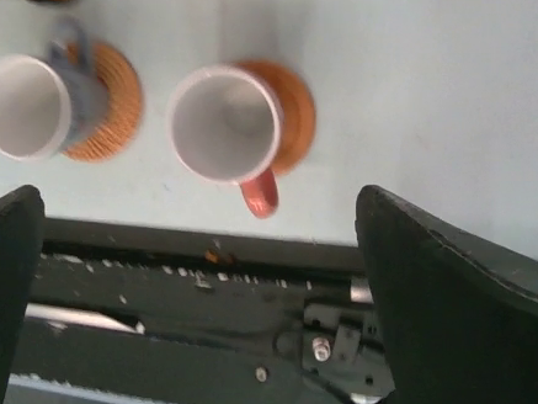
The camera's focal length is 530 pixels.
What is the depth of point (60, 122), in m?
0.339
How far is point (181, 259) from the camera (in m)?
0.435
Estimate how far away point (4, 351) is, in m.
0.121
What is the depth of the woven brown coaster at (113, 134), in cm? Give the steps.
Real size ≈ 8.8 cm
Edge pixels: (95, 162), (124, 57)
Size in pixels = √((124 − 95)² + (162 − 57)²) = 109 px
Distance from the camera = focal length × real size ÷ size in pixels = 530 × 8.8 ÷ 109 = 42.8 cm
